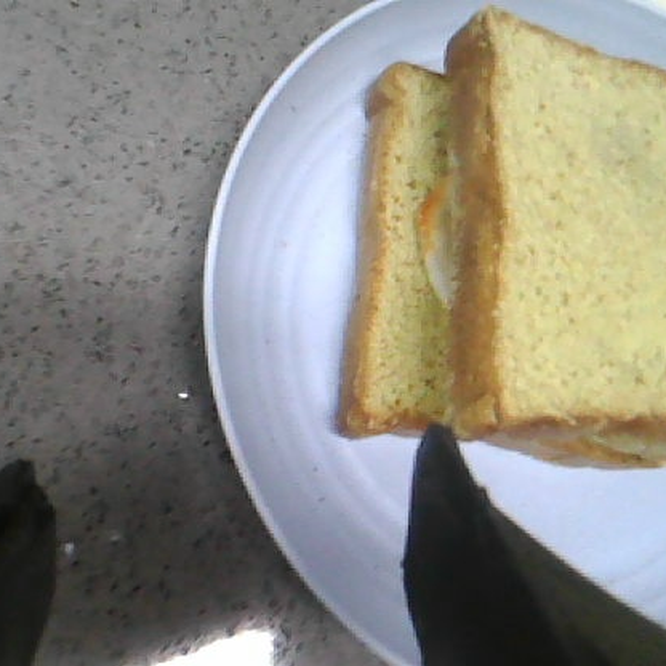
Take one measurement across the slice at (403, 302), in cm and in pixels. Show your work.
Actual size ≈ 11.4 cm
Edges: (391, 431), (425, 71)
Size in the image = √((425 - 391)² + (431 - 71)²) = 362 px
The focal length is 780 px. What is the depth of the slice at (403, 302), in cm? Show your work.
Distance from the camera = focal length × actual size / size in the image = 780 × 11.4 / 362 = 24.6 cm
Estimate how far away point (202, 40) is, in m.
0.26
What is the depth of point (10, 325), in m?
0.23
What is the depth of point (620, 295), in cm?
20.4
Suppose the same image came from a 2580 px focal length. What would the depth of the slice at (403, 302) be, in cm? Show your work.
Distance from the camera = focal length × actual size / size in the image = 2580 × 11.4 / 362 = 81.2 cm
